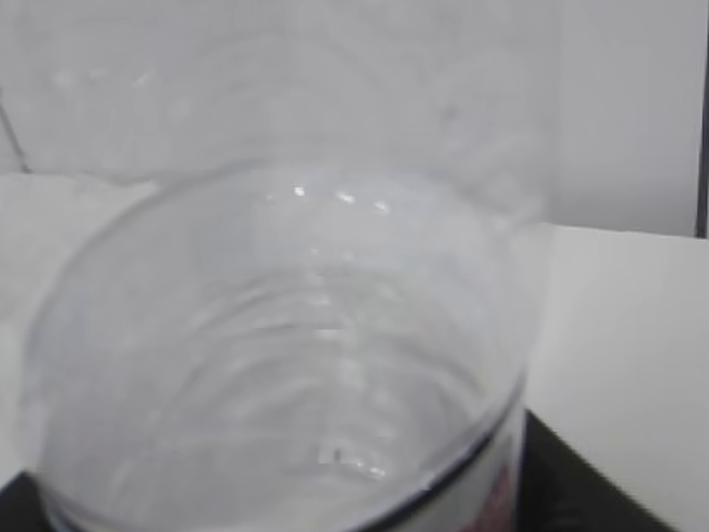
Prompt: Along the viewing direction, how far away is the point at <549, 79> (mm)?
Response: 358 millimetres

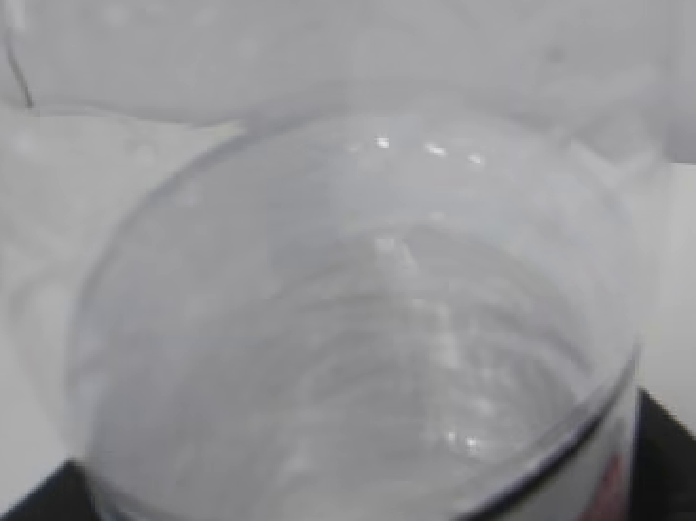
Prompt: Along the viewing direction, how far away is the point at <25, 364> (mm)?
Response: 304 millimetres

